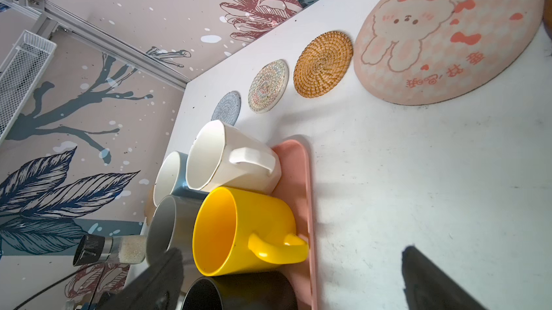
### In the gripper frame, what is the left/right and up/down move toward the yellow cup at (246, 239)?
left 4.2 centimetres, down 9.1 centimetres

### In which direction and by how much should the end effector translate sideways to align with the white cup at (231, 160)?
left 6.5 centimetres

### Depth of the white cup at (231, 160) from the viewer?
24.3 centimetres

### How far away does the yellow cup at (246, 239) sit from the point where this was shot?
20.8 centimetres

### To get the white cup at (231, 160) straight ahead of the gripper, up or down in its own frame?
down

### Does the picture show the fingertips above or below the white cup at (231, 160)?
below

